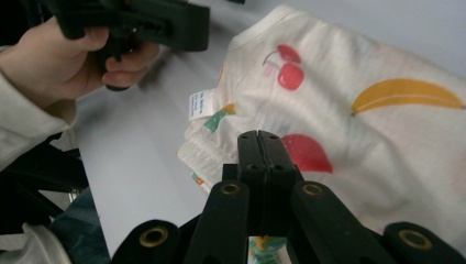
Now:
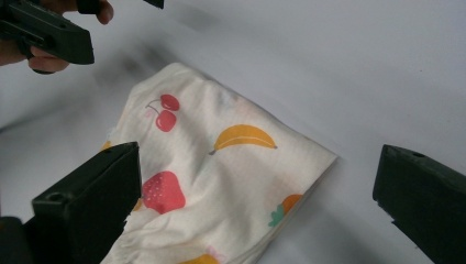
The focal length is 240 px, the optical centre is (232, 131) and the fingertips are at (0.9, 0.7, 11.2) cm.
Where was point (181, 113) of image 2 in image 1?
[306, 67]
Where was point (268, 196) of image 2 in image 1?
[460, 174]
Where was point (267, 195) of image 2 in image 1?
[457, 173]
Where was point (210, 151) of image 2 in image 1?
[350, 113]
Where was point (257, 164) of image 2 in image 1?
[430, 131]
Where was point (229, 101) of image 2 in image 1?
[368, 49]
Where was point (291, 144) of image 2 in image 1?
out of view
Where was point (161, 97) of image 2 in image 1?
[278, 48]
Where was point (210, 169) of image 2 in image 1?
[357, 137]
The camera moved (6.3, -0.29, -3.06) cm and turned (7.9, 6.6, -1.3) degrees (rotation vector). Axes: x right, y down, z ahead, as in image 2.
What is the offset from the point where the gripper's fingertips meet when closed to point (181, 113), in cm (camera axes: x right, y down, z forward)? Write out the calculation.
Same point in image 1: (306, 67)
Lens distortion: small
Corrected for the turn = (306, 67) rotated by (-7.9, -6.6, 1.3) degrees = (276, 104)
Parallax in x = 276 − 181 = 95 px
Pixels from centre = 276 − 232 = 44 px
Depth = (focal length × move right − pixels from centre × move ahead) / parallax = (240 × 6.3 − 44 × (-3.06)) / 95 = (1512 − (-134.64)) / 95 = 1646.64 / 95 = 17.3 cm
Right of the camera = (x − centre x) × depth / focal length = (181 − 232) × 17.3 / 240 = -3.7 cm
Down from the camera = (y − centre y) × depth / focal length = (113 − 131) × 17.3 / 240 = -1.3 cm
From the fingertips = (right, down, depth) − fingertips = (-3.7, -1.3, 17.3) − (0.9, 0.7, 11.2) = (-4.6, -2.0, 6.1) cm
Between the fingers? no
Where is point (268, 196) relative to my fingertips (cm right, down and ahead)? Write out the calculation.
Same point in image 1: (460, 174)
Lens distortion: small
Corrected for the turn = (460, 174) rotated by (-7.9, -6.6, 1.3) degrees = (418, 208)
Parallax in x = 418 − 268 = 150 px
Pixels from centre = 418 − 232 = 186 px
Depth = (focal length × move right − pixels from centre × move ahead) / parallax = (240 × 6.3 − 186 × (-3.06)) / 150 = (1512 − (-569.16)) / 150 = 2081.16 / 150 = 13.9 cm
Right of the camera = (x − centre x) × depth / focal length = (268 − 232) × 13.9 / 240 = 2.1 cm
Down from the camera = (y − centre y) × depth / focal length = (196 − 131) × 13.9 / 240 = 3.8 cm
From the fingertips = (right, down, depth) − fingertips = (2.1, 3.8, 13.9) − (0.9, 0.7, 11.2) = (1.2, 3.1, 2.7) cm
Between the fingers? no
